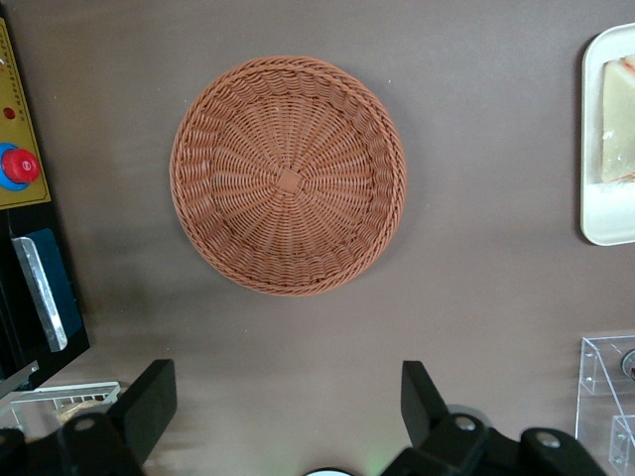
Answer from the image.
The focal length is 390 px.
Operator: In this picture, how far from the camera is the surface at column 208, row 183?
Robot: 51.9 cm.
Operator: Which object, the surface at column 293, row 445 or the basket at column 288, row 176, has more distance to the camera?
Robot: The surface at column 293, row 445.
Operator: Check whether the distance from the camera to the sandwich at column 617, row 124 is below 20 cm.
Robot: No.
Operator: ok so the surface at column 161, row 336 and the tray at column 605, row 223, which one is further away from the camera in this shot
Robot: The surface at column 161, row 336.
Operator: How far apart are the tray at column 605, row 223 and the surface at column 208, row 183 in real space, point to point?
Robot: 52.9 cm.
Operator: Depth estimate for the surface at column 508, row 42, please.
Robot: 45.9 cm.
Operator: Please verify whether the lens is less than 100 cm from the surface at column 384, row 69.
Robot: Yes.
